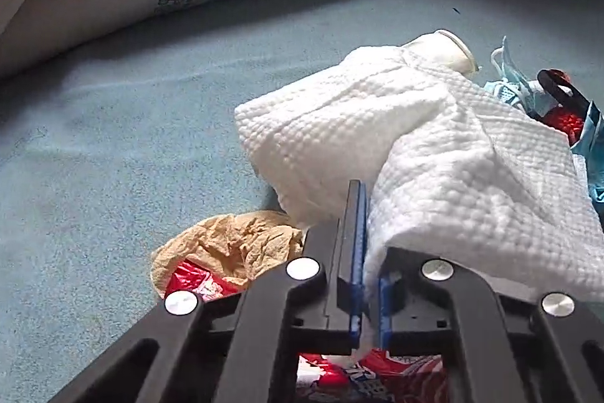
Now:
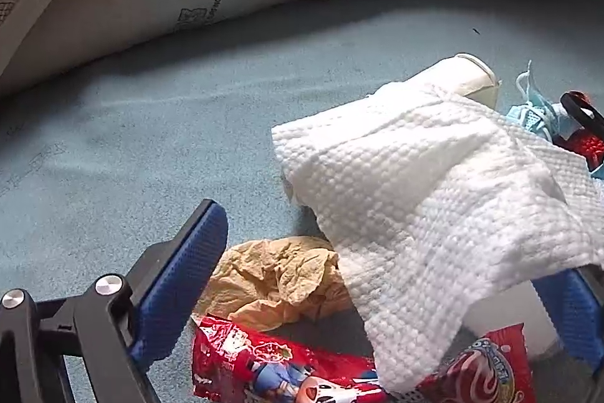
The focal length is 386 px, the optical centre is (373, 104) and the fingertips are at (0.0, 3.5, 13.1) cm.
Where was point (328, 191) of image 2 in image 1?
[285, 167]
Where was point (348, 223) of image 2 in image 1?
[307, 194]
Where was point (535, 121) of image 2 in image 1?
[509, 97]
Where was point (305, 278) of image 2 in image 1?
[270, 257]
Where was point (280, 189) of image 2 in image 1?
[249, 166]
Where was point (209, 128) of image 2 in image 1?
[184, 108]
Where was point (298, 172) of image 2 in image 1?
[258, 150]
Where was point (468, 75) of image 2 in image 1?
[443, 51]
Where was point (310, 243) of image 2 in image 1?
[274, 219]
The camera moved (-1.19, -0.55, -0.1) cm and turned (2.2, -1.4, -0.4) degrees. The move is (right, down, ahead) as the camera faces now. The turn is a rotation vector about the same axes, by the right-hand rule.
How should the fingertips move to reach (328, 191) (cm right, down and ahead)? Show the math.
In image 1: (285, 167)
Lens distortion: small
Corrected for the turn = (285, 167) rotated by (-2.2, 1.4, 0.4) degrees = (294, 181)
Shift in x = 294 - 328 = -34 px
Pixels from centre = 294 - 373 = -79 px
Depth = (focal length × move right - pixels from centre × move ahead) / shift = (386 × (-1.19) - (-79) × (-0.1)) / (-34) = (-459.34 - 7.9) / (-34) = -467.24 / (-34) = 13.7 cm
Right of the camera = (x - centre x) × depth / focal length = (328 - 373) × 13.7 / 386 = -1.6 cm
Down from the camera = (y - centre y) × depth / focal length = (191 - 104) × 13.7 / 386 = 3.1 cm
From the fingertips = (right, down, depth) - fingertips = (-1.6, 3.1, 13.7) - (0.0, 3.5, 13.1) = (-1.6, -0.4, 0.6) cm
Is that point where the fingertips would close? maybe
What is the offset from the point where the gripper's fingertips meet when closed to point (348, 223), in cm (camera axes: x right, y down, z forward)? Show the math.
In image 1: (307, 194)
Lens distortion: small
Corrected for the turn = (307, 194) rotated by (-2.2, 1.4, 0.4) degrees = (315, 209)
Shift in x = 315 - 348 = -33 px
Pixels from centre = 315 - 373 = -58 px
Depth = (focal length × move right - pixels from centre × move ahead) / shift = (386 × (-1.19) - (-58) × (-0.1)) / (-33) = (-459.34 - 5.8) / (-33) = -465.14 / (-33) = 14.1 cm
Right of the camera ≈ -0.9 cm
Down from the camera ≈ 4.5 cm
From the fingertips = (right, down, depth) - fingertips = (-0.9, 4.5, 14.1) - (0.0, 3.5, 13.1) = (-0.9, 1.0, 1.0) cm
Is that point where the fingertips would close? maybe
